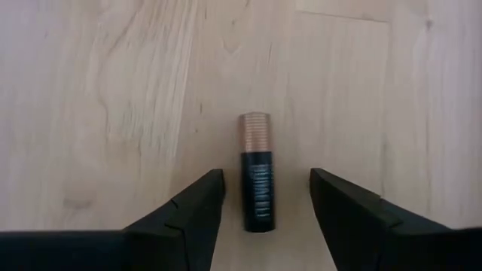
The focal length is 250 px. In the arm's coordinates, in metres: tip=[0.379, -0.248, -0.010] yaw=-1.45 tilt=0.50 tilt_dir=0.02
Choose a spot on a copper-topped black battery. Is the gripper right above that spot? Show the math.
Copper-topped black battery: at (257, 156)
Spot straight below the gripper: (266, 178)
Error right in the picture ~ -0.005 m
Error up in the picture ~ 0.009 m
Picture right, in the arm's axes = (cos(yaw), sin(yaw)) = (cos(-1.45), sin(-1.45)) = (0.121, -0.993)
Picture up, in the arm's axes = (-sin(yaw), cos(yaw)) = (0.993, 0.121)
Move = error right * picture right + error up * picture up = -0.005 * (0.121, -0.993) + 0.009 * (0.993, 0.121) = (0.008, 0.006) m
Goal = tip + move = (0.379, -0.248) + (0.008, 0.006) = (0.387, -0.242) m
Length of the move = sqrt(0.008**2 + 0.006**2) = 0.010 m
Lined up (within 0.02 m)? 0.010 < 0.02, so yes
